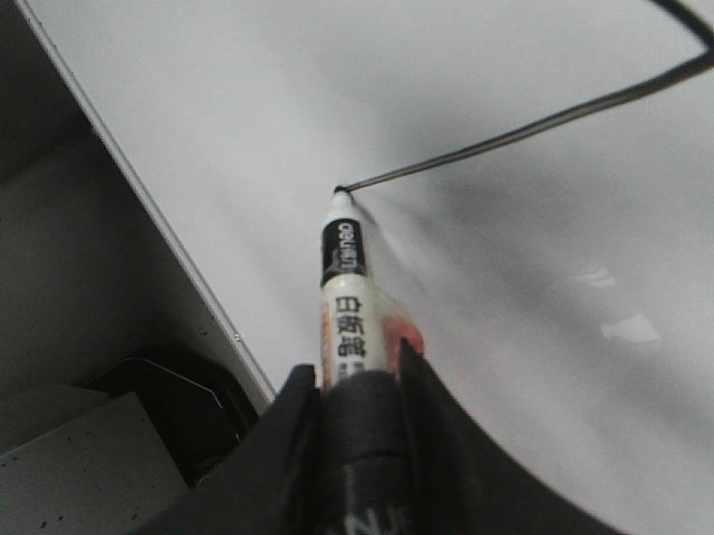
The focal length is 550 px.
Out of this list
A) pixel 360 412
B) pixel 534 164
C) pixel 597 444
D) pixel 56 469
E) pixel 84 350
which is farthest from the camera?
pixel 84 350

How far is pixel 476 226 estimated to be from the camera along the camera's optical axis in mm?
175

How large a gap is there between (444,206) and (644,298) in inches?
2.56

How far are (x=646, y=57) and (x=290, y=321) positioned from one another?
0.700 feet

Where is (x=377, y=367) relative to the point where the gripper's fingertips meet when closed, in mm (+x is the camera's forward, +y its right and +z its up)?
(4, 2, 7)

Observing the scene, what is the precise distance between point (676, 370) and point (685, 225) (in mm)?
42

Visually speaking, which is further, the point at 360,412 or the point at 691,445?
the point at 691,445

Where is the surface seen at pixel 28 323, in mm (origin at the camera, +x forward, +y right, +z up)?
(1061, -622, -133)

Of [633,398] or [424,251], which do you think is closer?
[633,398]

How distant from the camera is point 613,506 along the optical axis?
0.180 meters

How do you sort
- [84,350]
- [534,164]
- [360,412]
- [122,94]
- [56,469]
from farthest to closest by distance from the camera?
[84,350]
[56,469]
[122,94]
[534,164]
[360,412]

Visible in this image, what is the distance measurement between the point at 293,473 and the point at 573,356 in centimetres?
12.0

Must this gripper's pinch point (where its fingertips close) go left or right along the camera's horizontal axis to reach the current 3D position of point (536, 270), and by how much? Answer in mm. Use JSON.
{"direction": "right", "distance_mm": 51}

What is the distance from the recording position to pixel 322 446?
81 millimetres

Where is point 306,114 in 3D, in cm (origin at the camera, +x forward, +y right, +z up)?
(21.3, -1.8, 5.4)

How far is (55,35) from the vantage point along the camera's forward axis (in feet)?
1.238

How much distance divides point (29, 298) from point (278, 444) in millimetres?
1162

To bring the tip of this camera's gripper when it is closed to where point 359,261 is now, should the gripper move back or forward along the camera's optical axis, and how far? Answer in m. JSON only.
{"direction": "forward", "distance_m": 0.040}

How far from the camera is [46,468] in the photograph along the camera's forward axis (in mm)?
633

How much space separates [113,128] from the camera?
369 millimetres

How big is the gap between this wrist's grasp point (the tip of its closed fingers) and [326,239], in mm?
65

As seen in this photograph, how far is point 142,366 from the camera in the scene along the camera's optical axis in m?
0.898

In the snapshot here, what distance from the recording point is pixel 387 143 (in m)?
0.188

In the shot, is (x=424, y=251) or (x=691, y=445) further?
(x=424, y=251)

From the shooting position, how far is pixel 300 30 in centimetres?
19.6

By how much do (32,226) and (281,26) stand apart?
1073 mm

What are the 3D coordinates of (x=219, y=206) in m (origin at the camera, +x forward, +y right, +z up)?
(0.304, -0.074, 0.026)
